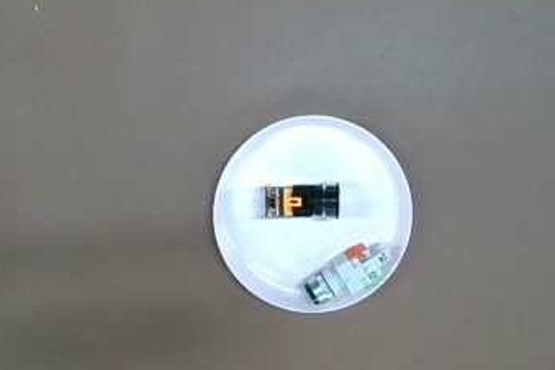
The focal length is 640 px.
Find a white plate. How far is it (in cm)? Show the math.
Location: (270, 254)
Edge pixels: (213, 213), (411, 213)
Apparent size = 411 - 213 = 198 px
True size: about 18.5 cm
Distance = focal length * true size / apparent size = 640 * 18.5 / 198 = 59.8 cm
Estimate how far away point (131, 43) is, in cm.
59.1
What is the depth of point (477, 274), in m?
0.608
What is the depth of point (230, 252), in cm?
59.7
